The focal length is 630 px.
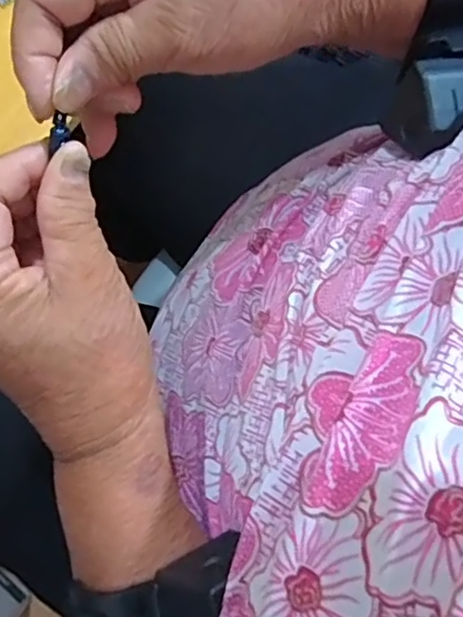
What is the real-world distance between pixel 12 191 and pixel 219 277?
113 mm

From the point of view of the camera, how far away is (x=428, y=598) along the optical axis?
0.16m

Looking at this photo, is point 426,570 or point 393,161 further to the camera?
point 393,161

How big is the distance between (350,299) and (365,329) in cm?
1.4

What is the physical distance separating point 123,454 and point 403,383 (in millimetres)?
105

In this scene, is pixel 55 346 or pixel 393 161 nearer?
pixel 55 346

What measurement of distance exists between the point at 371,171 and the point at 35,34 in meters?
0.14

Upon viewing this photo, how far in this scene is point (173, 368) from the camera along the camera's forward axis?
12.47 inches

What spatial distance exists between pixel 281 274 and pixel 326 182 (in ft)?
0.20

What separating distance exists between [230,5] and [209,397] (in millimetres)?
161

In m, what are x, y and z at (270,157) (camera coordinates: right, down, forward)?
(0.027, -0.117, 0.488)

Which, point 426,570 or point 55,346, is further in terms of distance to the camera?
point 55,346

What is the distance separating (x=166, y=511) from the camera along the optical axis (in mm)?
246

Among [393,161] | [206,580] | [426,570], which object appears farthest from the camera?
[393,161]

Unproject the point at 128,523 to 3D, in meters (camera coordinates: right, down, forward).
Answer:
(-0.039, 0.079, 0.237)

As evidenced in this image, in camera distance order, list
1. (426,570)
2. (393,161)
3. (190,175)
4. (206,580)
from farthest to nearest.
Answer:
(190,175)
(393,161)
(206,580)
(426,570)

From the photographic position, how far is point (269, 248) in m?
0.30

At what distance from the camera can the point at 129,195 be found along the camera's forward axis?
0.48m

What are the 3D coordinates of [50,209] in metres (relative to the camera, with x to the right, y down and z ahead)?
(-0.070, -0.039, 0.236)

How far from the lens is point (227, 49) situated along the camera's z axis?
229mm

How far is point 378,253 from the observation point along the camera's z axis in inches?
9.26

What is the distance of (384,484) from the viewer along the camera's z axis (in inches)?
7.15

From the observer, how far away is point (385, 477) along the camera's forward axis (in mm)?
183
